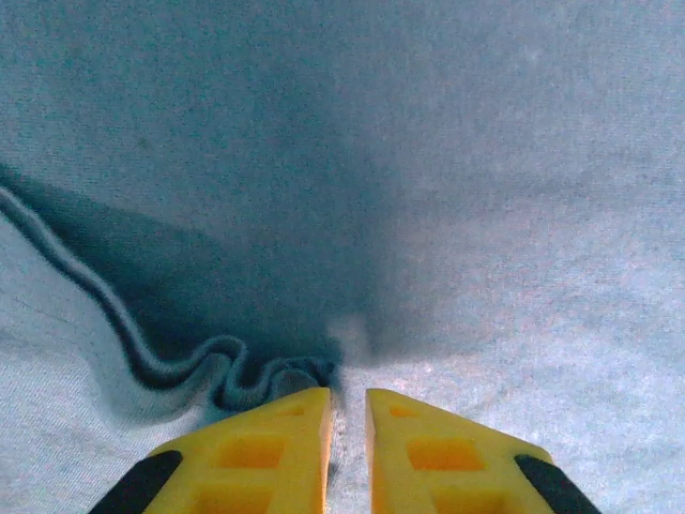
[request] Need depth of the point at [541, 176] from the camera.
[reply] ~9.3 cm
[request] Tell me the distance between the camera and the point at [397, 213].
[reply] ~9.3 cm
[request] What is the distance between the camera and the point at [72, 79]?
[reply] ~8.1 cm
[request] Distance, the point at [324, 308] to the point at [397, 213]?
[reply] ~2.8 cm
[request] What is the depth value of the point at [195, 159]?
[reply] ~8.7 cm
[request] How far does the camera sit from the point at [288, 109]?
[reply] ~8.5 cm
[request] How far is the point at [401, 179] from me, looking through this camera?
[reply] ~9.1 cm
